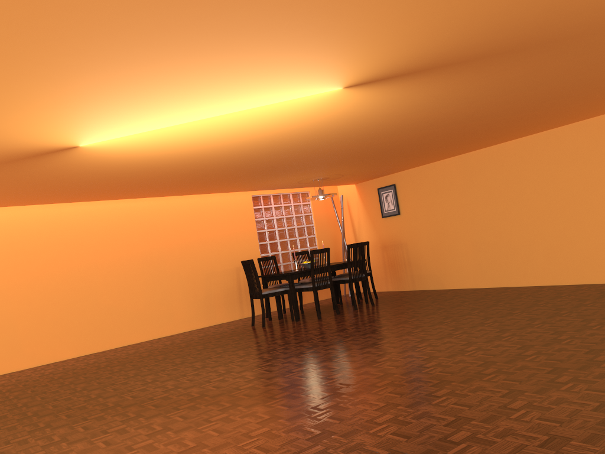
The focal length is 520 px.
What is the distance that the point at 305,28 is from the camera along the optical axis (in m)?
2.13

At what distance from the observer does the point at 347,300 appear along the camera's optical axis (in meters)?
7.62

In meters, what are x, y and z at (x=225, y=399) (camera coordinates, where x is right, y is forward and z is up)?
(-0.47, 3.16, -1.04)

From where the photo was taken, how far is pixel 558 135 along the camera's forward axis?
5692 mm

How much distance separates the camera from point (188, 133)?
3527 mm

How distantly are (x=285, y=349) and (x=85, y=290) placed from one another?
9.54ft

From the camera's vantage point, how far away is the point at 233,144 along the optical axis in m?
4.08

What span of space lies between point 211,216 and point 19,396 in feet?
11.5

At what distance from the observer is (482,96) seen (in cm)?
374

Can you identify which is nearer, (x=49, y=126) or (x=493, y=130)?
(x=49, y=126)

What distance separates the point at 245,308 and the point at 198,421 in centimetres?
454

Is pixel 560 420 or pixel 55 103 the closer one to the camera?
pixel 560 420

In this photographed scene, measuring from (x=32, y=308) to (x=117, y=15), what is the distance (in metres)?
4.89

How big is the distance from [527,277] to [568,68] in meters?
3.33

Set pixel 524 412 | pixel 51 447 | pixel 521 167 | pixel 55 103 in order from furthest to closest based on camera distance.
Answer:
pixel 521 167 → pixel 51 447 → pixel 55 103 → pixel 524 412

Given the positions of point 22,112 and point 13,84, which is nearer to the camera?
point 13,84

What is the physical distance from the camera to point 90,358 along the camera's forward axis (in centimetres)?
571

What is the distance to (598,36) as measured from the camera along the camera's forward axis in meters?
2.81

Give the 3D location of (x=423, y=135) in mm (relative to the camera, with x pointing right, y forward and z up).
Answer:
(1140, 4918, 862)

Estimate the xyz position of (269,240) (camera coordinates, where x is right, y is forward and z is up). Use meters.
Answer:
(-0.48, 7.74, -0.20)

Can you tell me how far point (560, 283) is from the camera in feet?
19.1

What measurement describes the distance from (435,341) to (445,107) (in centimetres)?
175

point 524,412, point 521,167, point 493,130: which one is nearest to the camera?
point 524,412
